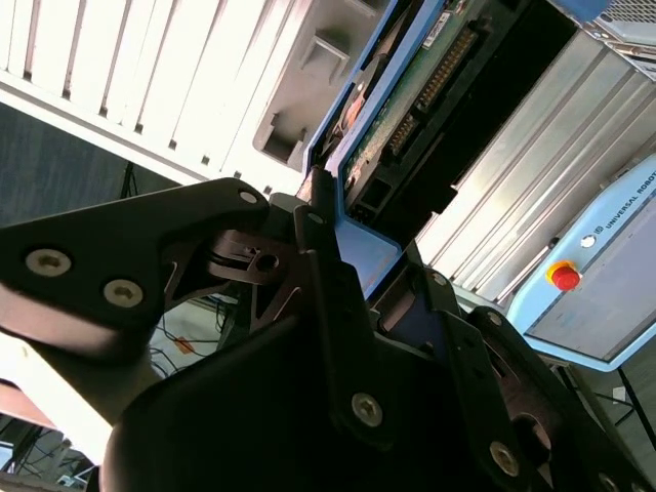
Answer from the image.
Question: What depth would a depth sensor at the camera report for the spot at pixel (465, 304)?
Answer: 582 mm

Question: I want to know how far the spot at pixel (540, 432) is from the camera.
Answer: 98 mm

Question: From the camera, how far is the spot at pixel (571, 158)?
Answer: 466 mm

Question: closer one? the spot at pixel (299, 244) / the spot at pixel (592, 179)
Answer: The spot at pixel (299, 244)

